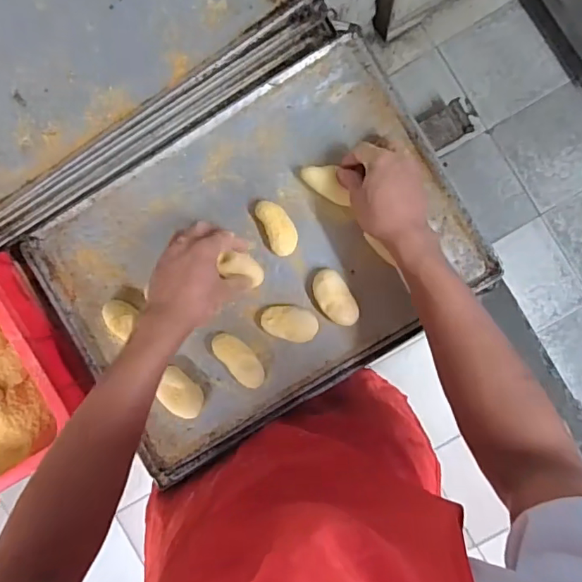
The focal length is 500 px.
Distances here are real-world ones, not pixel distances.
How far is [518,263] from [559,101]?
492 millimetres

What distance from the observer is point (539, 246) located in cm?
144.6

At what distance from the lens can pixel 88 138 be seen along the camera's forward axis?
51.5 cm

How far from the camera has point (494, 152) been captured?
142.9 cm

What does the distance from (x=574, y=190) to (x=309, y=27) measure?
3.913 feet

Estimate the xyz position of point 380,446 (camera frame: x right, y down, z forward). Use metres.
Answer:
(0.093, 0.161, 0.517)

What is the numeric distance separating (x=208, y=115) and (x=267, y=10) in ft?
0.436

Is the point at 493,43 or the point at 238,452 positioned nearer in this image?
the point at 238,452

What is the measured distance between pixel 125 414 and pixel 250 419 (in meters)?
0.179

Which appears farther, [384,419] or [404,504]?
[384,419]

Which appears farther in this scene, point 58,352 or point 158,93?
point 58,352

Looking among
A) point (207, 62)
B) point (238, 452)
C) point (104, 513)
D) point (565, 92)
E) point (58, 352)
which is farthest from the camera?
point (565, 92)

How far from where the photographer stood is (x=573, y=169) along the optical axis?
1.439 m

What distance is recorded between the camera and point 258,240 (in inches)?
23.14

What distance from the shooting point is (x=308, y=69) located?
0.576 metres

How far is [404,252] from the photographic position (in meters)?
0.473

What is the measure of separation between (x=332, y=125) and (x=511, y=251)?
3.503 ft

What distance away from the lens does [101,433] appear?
424mm

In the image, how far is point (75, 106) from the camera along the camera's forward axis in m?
0.521

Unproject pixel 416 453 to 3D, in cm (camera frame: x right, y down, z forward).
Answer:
(13.9, 18.0, 55.3)

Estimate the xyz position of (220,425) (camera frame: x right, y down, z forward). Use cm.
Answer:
(-8.3, 15.8, 58.5)

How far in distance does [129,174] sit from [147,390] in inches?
10.61

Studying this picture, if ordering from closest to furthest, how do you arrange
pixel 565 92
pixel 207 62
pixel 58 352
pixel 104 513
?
pixel 104 513 < pixel 207 62 < pixel 58 352 < pixel 565 92
